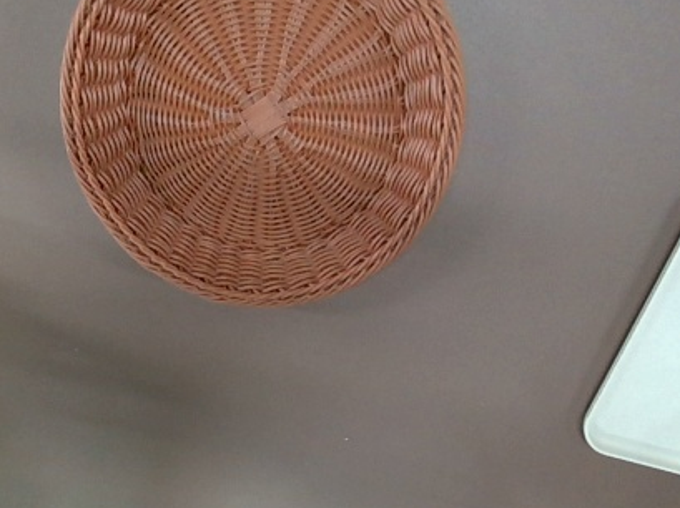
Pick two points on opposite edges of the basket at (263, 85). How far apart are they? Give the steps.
Physical span ~ 29.0 cm
Edges: (62, 112), (463, 112)
Apparent span = 463 - 62 = 401 px
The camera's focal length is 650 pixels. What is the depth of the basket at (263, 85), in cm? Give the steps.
Depth = focal length * physical span / apparent span = 650 * 29.0 / 401 = 47.0 cm
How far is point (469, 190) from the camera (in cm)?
53.0
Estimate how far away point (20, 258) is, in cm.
58.4
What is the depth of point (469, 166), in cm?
52.3
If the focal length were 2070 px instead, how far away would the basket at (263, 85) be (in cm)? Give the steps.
Depth = focal length * physical span / apparent span = 2070 * 29.0 / 401 = 149.7 cm
